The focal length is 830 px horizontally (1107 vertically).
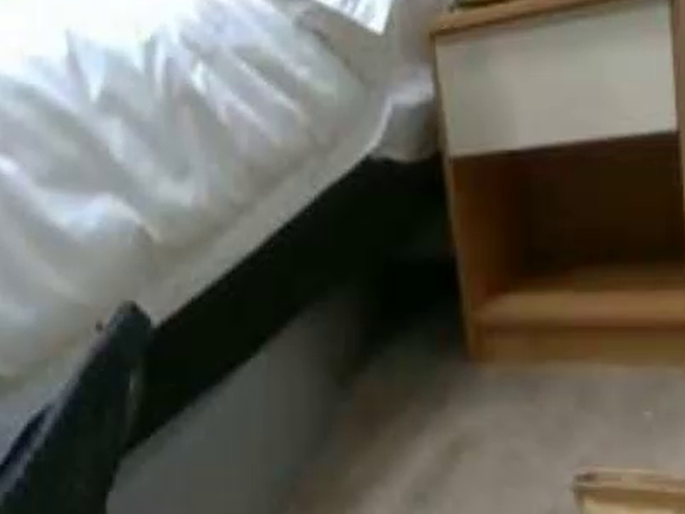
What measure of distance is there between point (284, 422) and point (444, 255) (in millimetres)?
573

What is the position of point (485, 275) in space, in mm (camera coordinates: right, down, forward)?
(239, 24, 1370)

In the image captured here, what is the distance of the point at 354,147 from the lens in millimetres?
1134

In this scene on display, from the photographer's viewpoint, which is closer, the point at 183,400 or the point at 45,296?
the point at 45,296

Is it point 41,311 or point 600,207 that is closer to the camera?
point 41,311

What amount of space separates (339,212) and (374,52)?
20.0cm

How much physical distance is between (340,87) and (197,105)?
22.8cm

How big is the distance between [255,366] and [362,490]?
19.1 cm

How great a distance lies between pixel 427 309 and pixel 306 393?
1.425 ft

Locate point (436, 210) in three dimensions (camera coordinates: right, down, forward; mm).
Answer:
(185, -65, 1616)

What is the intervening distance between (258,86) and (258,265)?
0.17 m

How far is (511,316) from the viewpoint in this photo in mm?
1333

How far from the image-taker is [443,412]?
4.103 feet

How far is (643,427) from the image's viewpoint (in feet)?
3.49

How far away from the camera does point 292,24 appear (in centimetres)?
106.8

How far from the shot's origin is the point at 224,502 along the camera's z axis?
40.95 inches

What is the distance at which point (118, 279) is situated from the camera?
0.85m

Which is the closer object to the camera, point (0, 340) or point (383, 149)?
point (0, 340)

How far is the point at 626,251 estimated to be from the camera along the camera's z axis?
1408 mm

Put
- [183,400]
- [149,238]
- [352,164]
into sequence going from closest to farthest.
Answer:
[149,238] → [183,400] → [352,164]

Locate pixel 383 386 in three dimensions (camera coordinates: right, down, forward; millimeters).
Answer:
(70, 161, 1376)

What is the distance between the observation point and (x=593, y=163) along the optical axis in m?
1.42

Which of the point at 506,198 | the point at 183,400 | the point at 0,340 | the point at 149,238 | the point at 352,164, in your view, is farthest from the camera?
the point at 506,198
